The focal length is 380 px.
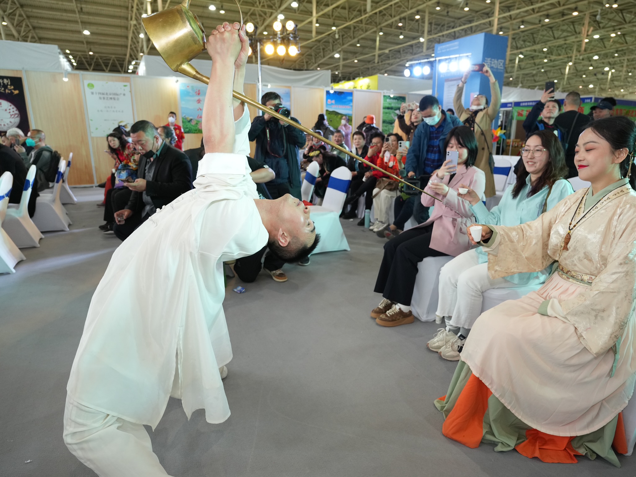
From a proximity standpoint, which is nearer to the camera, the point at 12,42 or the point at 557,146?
the point at 557,146

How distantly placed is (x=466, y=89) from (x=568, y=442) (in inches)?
285

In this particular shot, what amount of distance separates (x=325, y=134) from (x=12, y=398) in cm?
500

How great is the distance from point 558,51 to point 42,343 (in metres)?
20.7

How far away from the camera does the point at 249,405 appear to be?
1816mm

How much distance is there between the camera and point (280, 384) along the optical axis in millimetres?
1972

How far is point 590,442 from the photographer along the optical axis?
1.45 metres

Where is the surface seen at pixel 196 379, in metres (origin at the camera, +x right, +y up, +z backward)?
(-0.38, -0.44, -1.20)

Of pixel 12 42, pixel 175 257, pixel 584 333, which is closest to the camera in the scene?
pixel 175 257

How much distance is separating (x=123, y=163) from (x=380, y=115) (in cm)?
886

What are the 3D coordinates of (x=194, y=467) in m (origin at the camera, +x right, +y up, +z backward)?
(-0.47, -0.87, -1.46)

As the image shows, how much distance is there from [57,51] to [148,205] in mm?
8401

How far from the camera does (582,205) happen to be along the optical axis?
62.4 inches

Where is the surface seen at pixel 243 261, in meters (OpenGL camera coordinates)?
(-0.66, -0.20, -3.36)

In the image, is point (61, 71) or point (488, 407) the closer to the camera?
point (488, 407)

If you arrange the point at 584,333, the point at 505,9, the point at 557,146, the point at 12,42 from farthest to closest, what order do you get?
the point at 505,9 > the point at 12,42 > the point at 557,146 > the point at 584,333

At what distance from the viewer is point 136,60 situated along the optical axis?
692 inches

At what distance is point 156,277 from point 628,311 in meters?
1.58

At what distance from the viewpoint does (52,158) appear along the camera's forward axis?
6447mm

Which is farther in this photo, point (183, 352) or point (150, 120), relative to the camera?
point (150, 120)

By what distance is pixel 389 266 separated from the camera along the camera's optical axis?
2.68 m

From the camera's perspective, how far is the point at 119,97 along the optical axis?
9.20 meters

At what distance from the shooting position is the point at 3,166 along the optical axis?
436cm
